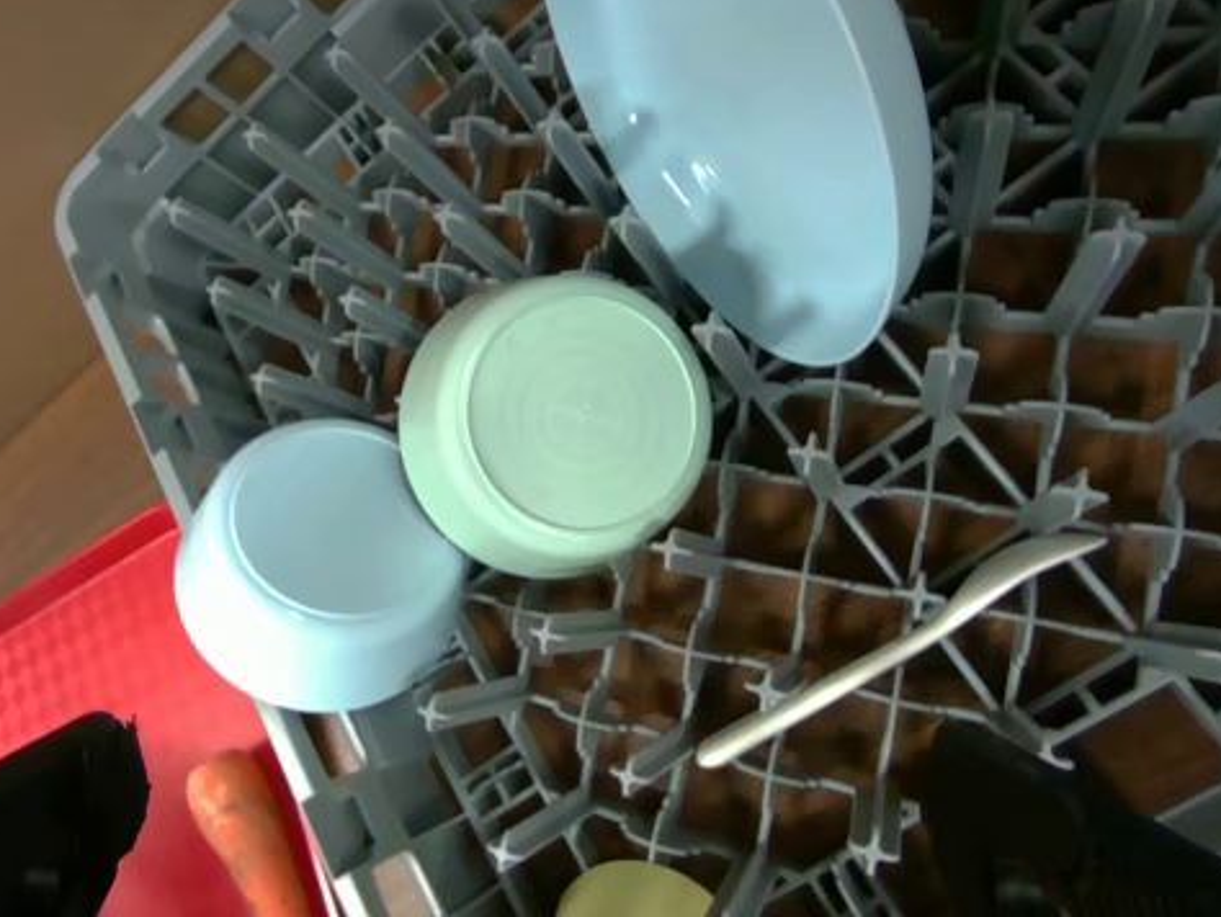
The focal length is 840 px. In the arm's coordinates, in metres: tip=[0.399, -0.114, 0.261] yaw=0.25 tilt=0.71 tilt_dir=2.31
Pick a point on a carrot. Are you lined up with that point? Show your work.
Carrot: pixel (230, 797)
Where the gripper would land if lowered vertically: (774, 656)
Gap right in the picture ≈ -0.249 m
Gap up in the picture ≈ -0.072 m
Picture right, in the arm's axes = (cos(yaw), sin(yaw)) = (cos(0.25), sin(0.25)) = (0.969, 0.247)
Picture up, in the arm's axes = (-sin(yaw), cos(yaw)) = (-0.247, 0.969)
Move = gap right × picture right + gap up × picture up = -0.249 × (0.969, 0.247) + (-0.072) × (-0.247, 0.969) = (-0.223, -0.131) m
Target = tip + move = (0.399, -0.114) + (-0.223, -0.131) = (0.176, -0.245) m
Distance to move = √((-0.223)² + (-0.131)²) = 0.259 m
Lined up (within 0.02 m)? 0.259 ≥ 0.02, so no
